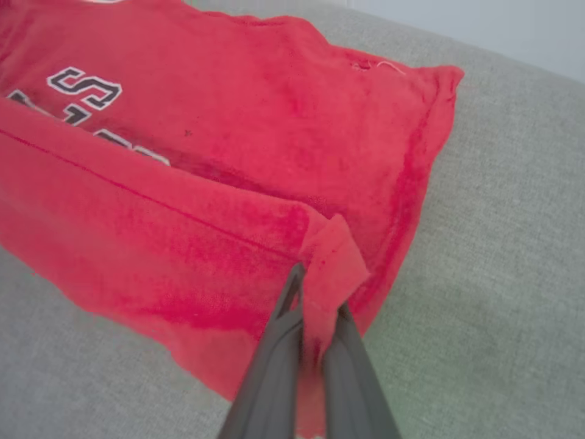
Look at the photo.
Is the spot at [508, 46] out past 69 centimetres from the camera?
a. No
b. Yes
a

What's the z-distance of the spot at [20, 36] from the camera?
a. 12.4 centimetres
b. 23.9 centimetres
b

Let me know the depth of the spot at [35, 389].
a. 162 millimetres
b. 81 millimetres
a

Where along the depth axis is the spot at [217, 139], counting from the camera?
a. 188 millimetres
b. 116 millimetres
a

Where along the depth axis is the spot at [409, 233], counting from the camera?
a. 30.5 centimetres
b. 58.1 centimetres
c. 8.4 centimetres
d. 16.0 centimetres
d

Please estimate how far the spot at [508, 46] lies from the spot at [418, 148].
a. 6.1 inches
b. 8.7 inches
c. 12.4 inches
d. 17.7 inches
c

